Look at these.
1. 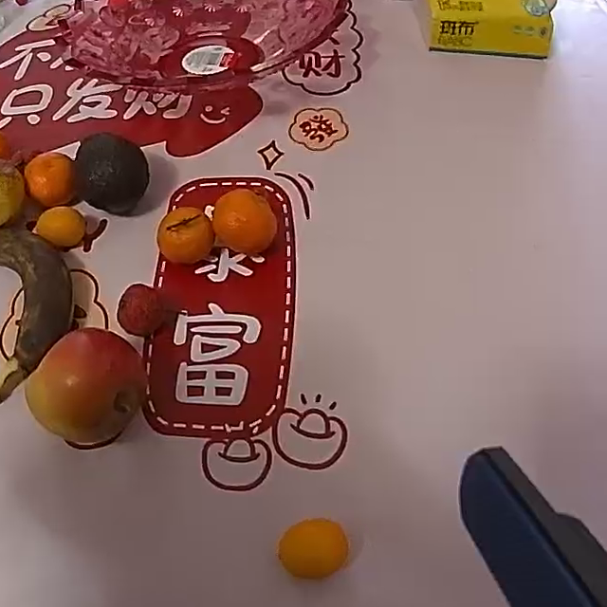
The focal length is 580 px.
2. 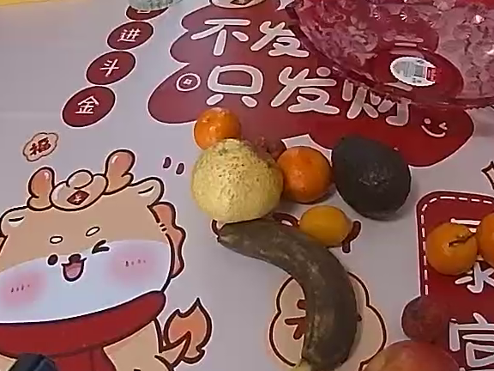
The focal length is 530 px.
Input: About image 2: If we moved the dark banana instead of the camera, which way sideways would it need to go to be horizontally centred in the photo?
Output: left
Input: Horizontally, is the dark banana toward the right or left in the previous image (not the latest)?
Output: left
